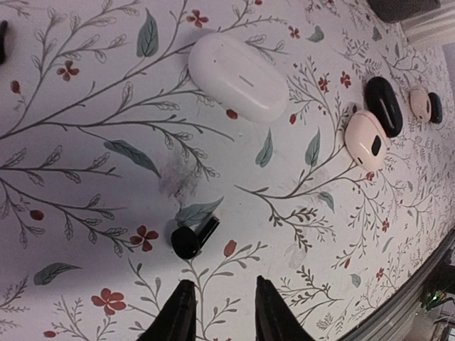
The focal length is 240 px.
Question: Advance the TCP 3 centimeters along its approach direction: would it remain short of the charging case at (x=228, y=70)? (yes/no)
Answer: Yes

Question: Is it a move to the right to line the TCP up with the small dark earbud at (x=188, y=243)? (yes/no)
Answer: No

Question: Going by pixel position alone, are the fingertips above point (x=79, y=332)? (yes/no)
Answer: Yes

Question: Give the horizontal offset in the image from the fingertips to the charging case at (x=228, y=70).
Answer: 0.1 centimeters to the right

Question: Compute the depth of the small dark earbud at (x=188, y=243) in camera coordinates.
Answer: 12.8 centimeters

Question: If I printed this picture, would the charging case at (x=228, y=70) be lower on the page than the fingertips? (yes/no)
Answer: No

